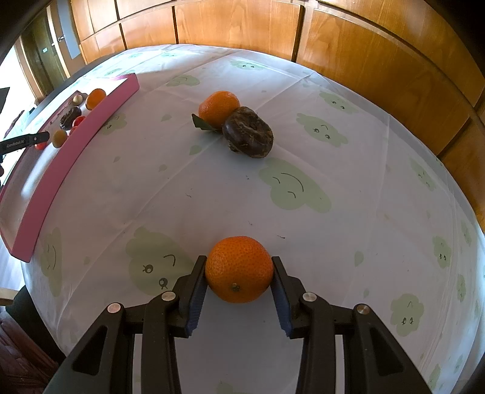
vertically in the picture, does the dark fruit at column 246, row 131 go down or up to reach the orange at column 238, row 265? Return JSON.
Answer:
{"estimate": "down"}
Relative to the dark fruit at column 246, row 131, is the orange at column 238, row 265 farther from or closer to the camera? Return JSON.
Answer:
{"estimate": "closer"}
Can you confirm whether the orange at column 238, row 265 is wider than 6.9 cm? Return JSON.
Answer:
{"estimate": false}
